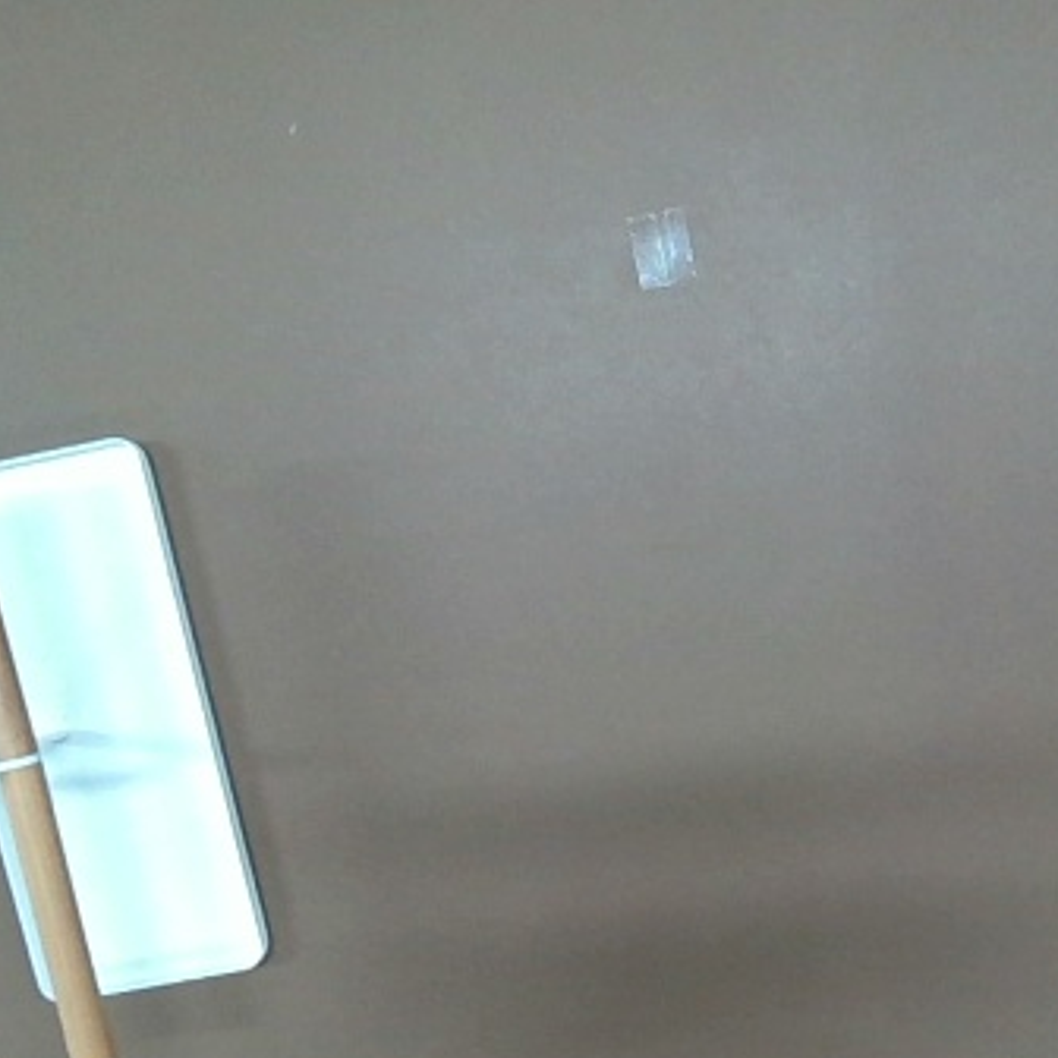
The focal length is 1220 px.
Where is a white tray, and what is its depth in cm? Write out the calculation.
Pixel: (70, 517)
Edge pixels: (52, 453), (191, 976)
Apparent size = √((191 − 52)² + (976 − 453)²) = 541 px
Real size ≈ 23.8 cm
Depth = focal length × real size ÷ apparent size = 1220 × 23.8 ÷ 541 = 53.7 cm
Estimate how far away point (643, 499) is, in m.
0.52
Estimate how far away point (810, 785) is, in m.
0.54
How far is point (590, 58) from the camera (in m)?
0.50
